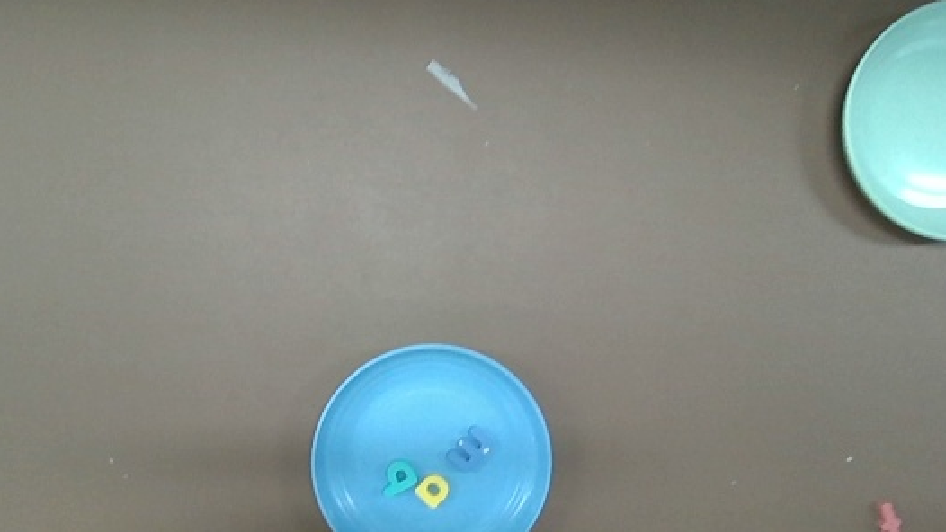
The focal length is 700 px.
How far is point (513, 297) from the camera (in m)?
0.594
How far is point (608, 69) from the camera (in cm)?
58.7
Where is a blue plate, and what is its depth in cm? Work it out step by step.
Location: (439, 414)
Opposite edges: (312, 462), (551, 462)
Span in the image = 551 − 312 = 239 px
Real span ≈ 19.7 cm
Distance = focal length × real span / span in the image = 700 × 19.7 / 239 = 57.7 cm
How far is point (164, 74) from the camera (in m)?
0.577
